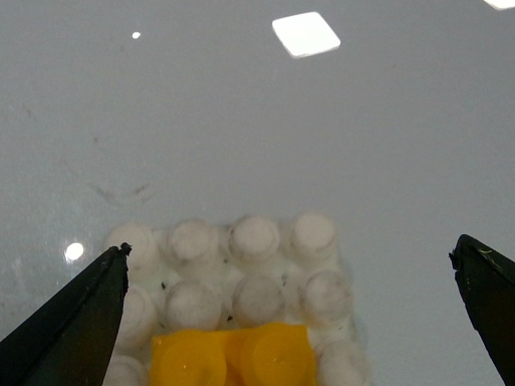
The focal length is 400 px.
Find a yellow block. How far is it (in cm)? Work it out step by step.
Position in the image: (267, 358)
Opposite edges: (153, 356), (313, 356)
Size in the image = 313 - 153 = 160 px
True size ~ 5.6 cm
Depth = focal length * true size / size in the image = 400 * 5.6 / 160 = 14.0 cm
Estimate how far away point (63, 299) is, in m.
0.079
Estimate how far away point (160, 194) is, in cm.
24.7
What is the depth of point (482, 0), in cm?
40.1
